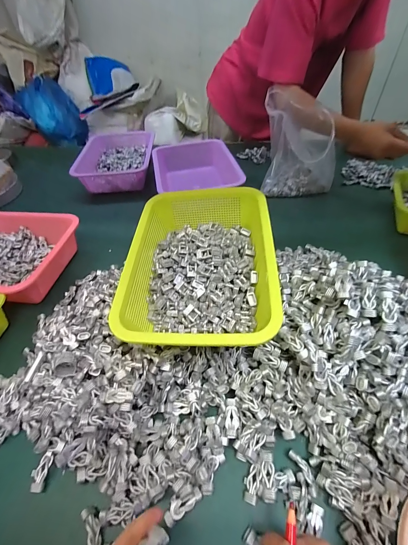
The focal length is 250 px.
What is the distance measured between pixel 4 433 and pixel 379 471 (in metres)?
0.465

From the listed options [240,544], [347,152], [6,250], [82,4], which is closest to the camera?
[240,544]

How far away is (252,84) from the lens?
34.75 inches

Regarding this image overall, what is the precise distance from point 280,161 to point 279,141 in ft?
0.169

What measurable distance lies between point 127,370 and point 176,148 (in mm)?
671

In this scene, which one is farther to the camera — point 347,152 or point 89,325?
point 347,152

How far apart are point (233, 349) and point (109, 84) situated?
1.678 metres

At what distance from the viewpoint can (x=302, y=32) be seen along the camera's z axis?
598mm

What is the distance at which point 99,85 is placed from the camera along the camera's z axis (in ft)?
4.546

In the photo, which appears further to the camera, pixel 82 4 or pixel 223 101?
pixel 82 4

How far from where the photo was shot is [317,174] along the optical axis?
67.7 cm

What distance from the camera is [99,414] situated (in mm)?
298

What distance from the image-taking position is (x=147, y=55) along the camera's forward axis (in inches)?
60.58

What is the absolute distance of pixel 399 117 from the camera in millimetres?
1578

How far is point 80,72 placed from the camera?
143.7 cm

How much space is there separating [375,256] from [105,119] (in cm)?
153.7

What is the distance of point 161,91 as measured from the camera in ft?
5.103

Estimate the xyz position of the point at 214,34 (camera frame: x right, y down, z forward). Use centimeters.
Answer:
(5.5, -130.5, 138.3)

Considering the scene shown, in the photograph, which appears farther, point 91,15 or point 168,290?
point 91,15

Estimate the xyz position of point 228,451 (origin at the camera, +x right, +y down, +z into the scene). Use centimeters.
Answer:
(3.1, 22.1, 31.1)

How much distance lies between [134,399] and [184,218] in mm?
291

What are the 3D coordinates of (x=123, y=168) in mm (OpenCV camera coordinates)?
(-244, -312, 758)

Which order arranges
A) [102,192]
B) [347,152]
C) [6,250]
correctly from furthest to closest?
[347,152] > [102,192] > [6,250]
